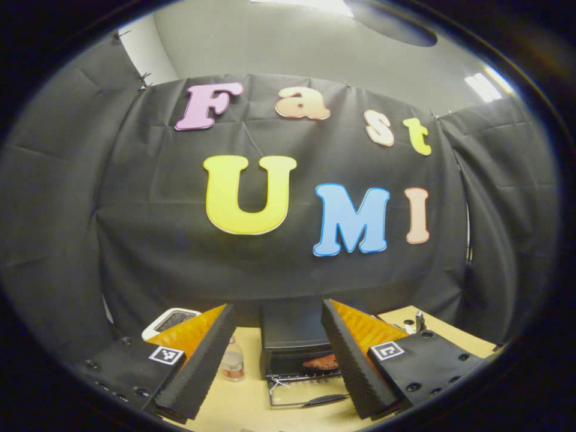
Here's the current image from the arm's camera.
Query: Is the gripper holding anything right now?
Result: No, its jaws are open and nothing is held between them.
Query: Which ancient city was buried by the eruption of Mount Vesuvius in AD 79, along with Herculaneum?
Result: Pompeii
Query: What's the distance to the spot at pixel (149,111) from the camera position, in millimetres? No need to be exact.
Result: about 622 mm
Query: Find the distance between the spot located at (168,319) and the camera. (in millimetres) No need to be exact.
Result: about 427 mm
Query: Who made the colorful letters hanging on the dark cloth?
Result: I can't tell from the photo who made them.
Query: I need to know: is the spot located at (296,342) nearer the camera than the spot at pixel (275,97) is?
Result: yes
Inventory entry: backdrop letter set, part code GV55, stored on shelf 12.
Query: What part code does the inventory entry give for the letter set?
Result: GV55
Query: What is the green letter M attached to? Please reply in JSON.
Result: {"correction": "the letter M is blue, not green", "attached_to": "black cloth backdrop"}
